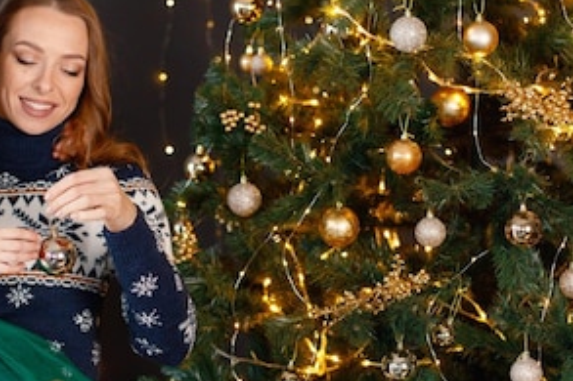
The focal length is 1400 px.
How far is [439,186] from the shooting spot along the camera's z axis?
2.34 metres

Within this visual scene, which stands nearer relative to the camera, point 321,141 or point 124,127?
point 321,141

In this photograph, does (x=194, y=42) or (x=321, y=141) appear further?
(x=194, y=42)

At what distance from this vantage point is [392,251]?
8.04ft

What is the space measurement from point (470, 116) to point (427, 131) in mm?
201

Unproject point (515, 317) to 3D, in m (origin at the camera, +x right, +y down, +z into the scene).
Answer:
(0.38, 0.21, 2.34)

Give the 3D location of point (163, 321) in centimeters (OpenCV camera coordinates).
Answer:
(-19, 20, 212)

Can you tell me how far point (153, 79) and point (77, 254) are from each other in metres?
1.29

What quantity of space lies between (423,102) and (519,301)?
37 cm

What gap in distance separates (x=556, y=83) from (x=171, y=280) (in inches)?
30.4

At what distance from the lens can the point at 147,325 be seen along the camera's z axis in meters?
2.12

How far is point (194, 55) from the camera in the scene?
3463mm

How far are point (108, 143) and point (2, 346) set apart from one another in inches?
16.7

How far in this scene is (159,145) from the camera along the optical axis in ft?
11.3

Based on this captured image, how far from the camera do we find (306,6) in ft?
8.41

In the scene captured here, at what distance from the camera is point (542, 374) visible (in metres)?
2.37

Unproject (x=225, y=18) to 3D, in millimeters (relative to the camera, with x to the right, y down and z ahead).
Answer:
(-150, -426, 3482)

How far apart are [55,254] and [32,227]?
0.31 feet

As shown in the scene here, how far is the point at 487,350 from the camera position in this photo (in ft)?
8.38

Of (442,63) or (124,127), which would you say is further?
(124,127)

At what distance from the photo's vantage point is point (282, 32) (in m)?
2.52
